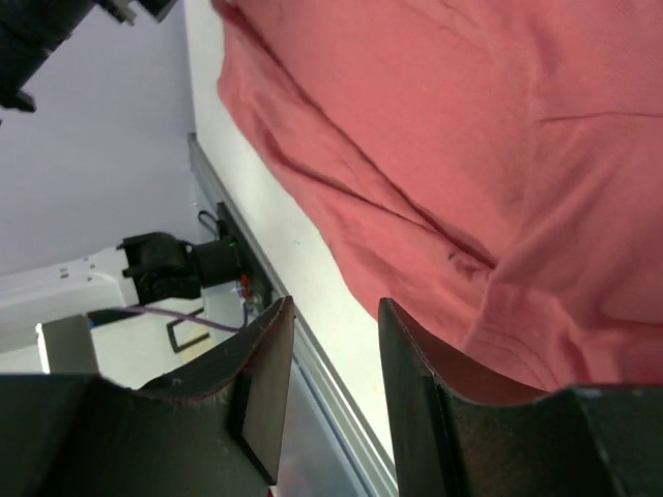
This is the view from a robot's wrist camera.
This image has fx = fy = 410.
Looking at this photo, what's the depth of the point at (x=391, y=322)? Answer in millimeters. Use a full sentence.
The point at (x=391, y=322) lies at roughly 114 millimeters from the camera.
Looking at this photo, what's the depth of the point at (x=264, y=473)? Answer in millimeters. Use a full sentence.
The point at (x=264, y=473) lies at roughly 87 millimeters from the camera.
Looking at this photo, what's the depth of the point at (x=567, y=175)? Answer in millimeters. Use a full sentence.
The point at (x=567, y=175) lies at roughly 141 millimeters from the camera.
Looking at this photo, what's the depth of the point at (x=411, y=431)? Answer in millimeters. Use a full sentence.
The point at (x=411, y=431) lies at roughly 79 millimeters from the camera.
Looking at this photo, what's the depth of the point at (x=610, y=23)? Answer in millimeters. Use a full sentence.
The point at (x=610, y=23) lies at roughly 119 millimeters from the camera.
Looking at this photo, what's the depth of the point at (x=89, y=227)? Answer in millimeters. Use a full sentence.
The point at (x=89, y=227) lies at roughly 749 millimeters from the camera.
